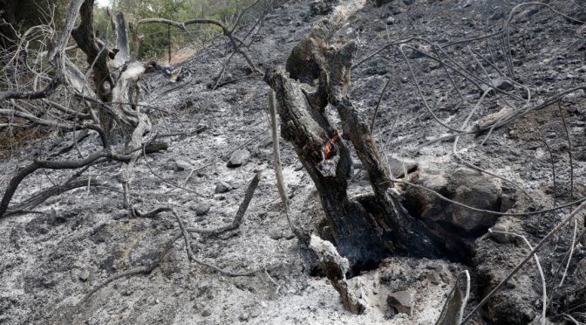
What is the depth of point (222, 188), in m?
3.49
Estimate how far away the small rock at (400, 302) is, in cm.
227.0
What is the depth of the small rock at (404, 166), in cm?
293.6
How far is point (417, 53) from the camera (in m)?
4.83
